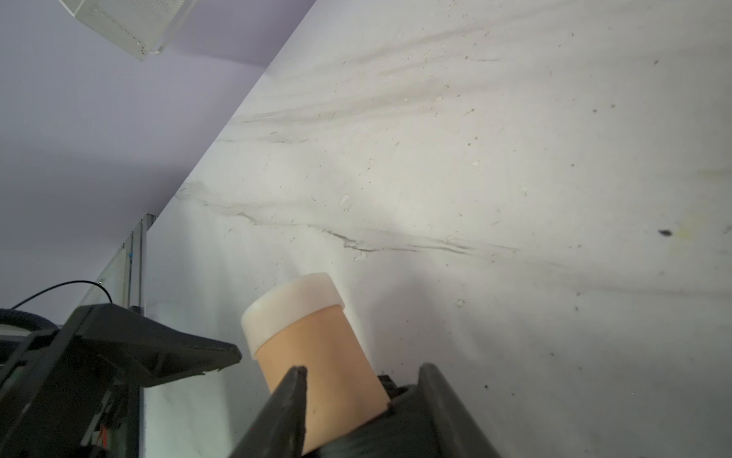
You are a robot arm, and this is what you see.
the surface at x=160, y=288 or the surface at x=455, y=407 in front:
surface at x=455, y=407
far object the surface at x=242, y=155 vs the surface at x=567, y=94:
surface at x=242, y=155
the surface at x=50, y=84-the surface at x=680, y=62 closer to camera:
surface at x=680, y=62
the surface at x=512, y=6 observed depth (cm):
21.3
